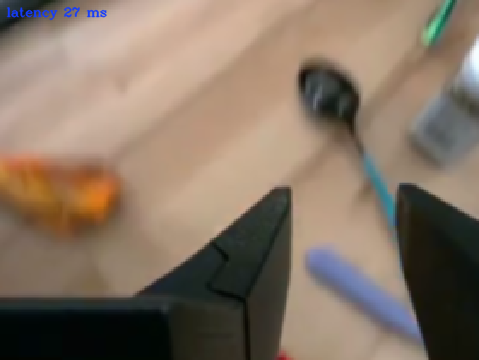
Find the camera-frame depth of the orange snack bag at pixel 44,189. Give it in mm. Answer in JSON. {"estimate_mm": 214}
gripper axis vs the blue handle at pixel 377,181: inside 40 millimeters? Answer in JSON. {"estimate": false}
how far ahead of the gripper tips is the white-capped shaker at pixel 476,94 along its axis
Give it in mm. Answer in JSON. {"estimate_mm": 148}
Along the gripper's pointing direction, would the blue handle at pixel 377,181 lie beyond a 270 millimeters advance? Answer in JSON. {"estimate": false}
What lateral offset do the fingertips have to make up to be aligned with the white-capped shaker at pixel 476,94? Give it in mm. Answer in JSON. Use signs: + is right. {"right_mm": 88}
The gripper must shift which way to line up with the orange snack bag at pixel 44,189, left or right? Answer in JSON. {"estimate": "left"}
